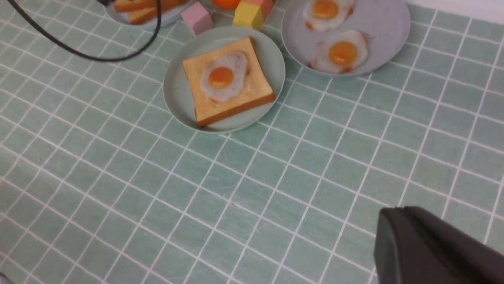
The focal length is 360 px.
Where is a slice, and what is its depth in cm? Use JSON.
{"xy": [256, 95], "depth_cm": 50.8}
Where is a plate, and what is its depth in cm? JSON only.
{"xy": [215, 38], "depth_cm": 57.8}
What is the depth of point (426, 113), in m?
0.474
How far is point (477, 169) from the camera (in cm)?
43.2
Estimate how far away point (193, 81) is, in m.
0.543
